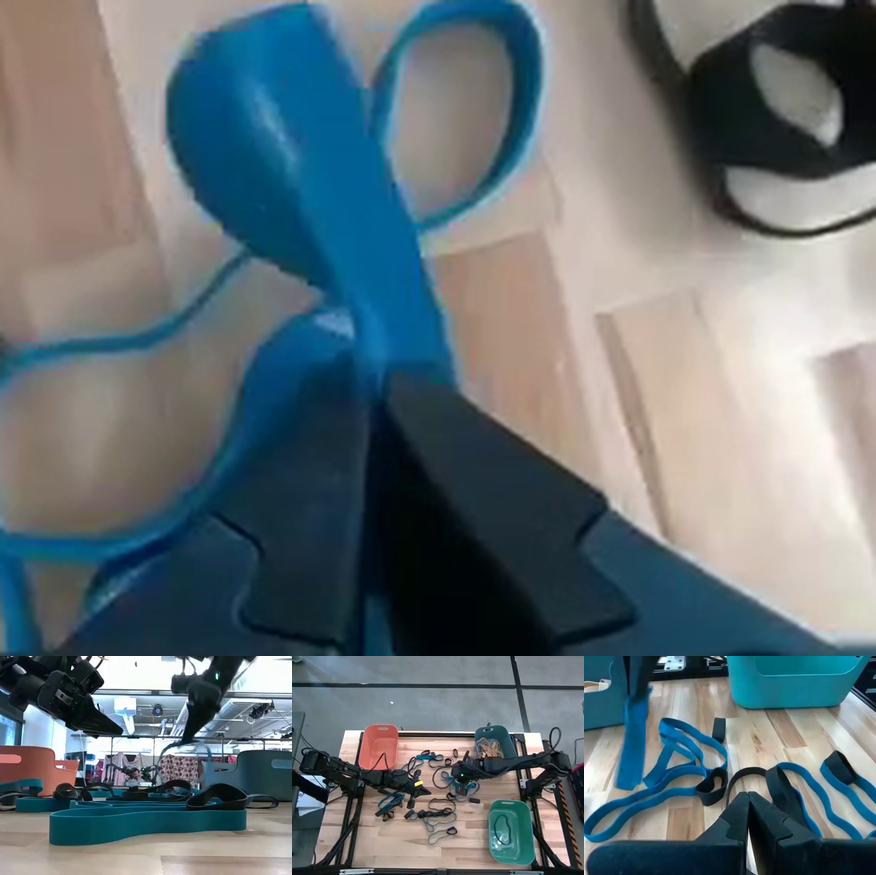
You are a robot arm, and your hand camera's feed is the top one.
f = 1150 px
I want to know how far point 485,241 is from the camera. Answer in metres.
0.25 metres
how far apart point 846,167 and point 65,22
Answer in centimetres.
17 centimetres
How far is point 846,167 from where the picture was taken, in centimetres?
25 centimetres
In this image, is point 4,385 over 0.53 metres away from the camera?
No
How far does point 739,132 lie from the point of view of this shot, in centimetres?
25 centimetres
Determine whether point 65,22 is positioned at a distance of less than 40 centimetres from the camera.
Yes
